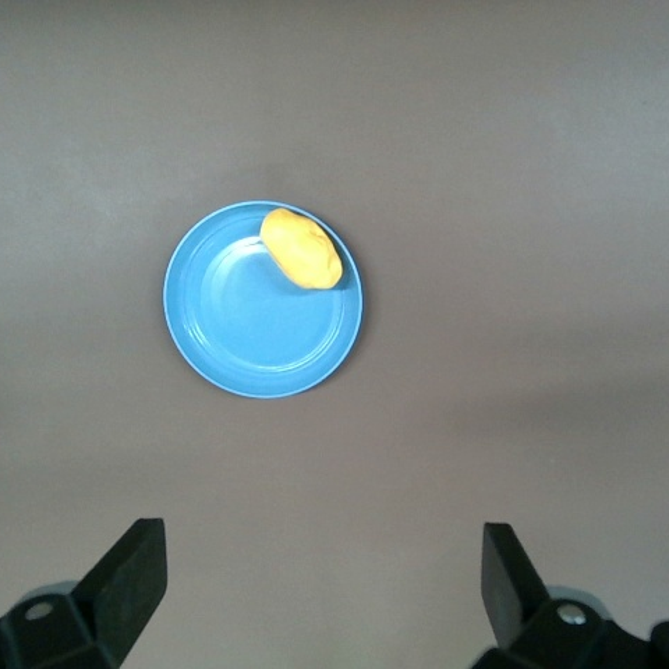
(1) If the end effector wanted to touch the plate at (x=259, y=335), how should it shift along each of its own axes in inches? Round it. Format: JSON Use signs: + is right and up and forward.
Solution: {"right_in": -4, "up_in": 1, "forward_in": 16}
